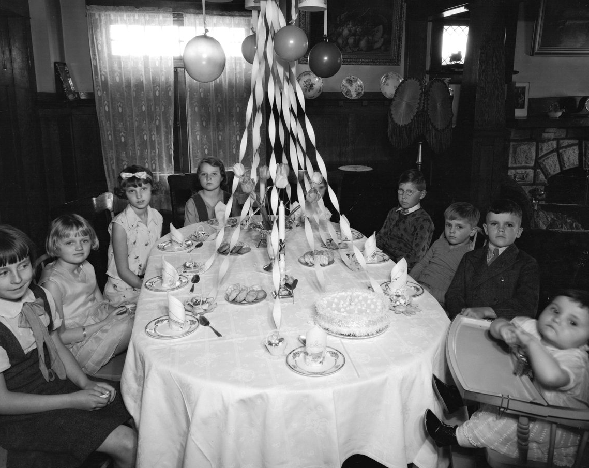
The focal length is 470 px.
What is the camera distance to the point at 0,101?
14.8 feet

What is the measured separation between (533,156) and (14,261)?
600 cm

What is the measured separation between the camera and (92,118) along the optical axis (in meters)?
5.64

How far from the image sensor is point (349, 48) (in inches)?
231

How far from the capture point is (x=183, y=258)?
8.36 feet

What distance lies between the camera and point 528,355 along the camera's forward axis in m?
1.41

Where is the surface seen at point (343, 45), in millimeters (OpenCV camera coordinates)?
(606, -2324, 5844)

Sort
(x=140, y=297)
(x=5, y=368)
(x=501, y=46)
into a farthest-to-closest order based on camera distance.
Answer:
(x=501, y=46), (x=140, y=297), (x=5, y=368)

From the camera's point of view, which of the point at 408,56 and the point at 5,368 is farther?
the point at 408,56

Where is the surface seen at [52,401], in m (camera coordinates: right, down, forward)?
(-0.82, 0.57, 1.61)

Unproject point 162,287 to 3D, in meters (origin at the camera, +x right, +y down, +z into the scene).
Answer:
(-0.57, 0.23, 2.07)

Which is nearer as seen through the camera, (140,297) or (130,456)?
(130,456)

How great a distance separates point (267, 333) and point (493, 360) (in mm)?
754

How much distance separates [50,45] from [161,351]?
479cm

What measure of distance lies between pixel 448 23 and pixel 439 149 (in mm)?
2108

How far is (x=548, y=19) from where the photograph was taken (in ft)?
17.6

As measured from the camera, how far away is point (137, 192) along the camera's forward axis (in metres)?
2.86

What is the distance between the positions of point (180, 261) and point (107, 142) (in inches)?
149

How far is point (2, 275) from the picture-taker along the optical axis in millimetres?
1630

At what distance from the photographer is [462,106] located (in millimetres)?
4978

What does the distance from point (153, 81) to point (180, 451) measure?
16.5 feet

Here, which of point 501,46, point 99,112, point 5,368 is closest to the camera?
point 5,368

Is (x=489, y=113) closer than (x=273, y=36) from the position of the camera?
No
